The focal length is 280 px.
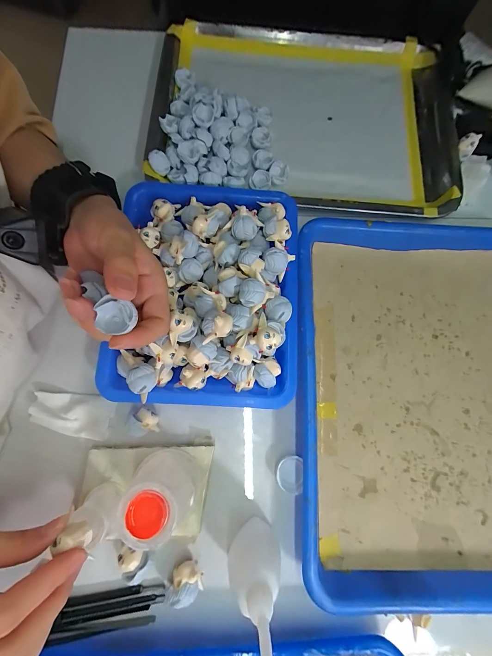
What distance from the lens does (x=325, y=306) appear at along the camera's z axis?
0.950ft

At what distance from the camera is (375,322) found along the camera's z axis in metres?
0.29

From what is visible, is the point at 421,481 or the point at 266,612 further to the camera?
the point at 421,481

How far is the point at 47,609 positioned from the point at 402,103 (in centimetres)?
56.0

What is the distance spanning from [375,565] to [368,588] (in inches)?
0.72

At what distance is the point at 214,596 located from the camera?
232 millimetres

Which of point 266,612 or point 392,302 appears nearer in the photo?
point 266,612

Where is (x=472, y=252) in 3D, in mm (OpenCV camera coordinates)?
(249, -83, 308)

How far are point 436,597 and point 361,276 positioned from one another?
27.9cm

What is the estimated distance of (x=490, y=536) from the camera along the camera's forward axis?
248mm

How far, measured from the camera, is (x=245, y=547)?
0.21m

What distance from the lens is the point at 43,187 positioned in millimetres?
228

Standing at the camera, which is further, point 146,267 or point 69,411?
point 69,411

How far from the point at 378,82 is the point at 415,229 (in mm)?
227

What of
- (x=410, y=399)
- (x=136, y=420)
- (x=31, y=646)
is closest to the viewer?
(x=31, y=646)

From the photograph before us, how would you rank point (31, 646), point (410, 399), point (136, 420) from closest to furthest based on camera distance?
point (31, 646) → point (136, 420) → point (410, 399)

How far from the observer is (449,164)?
14.38 inches

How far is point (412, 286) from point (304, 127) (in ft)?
0.76

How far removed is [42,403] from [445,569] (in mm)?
377

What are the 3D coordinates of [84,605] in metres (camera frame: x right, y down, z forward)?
(-0.127, 0.218, 0.220)

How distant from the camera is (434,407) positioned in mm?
272

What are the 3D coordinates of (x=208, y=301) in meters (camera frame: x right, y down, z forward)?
(-0.032, -0.022, 0.241)

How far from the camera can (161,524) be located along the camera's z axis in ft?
0.59
